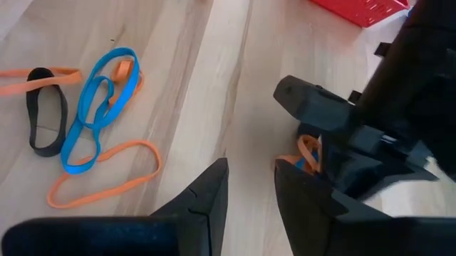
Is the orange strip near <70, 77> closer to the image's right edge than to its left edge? no
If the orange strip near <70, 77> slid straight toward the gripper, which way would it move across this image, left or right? right
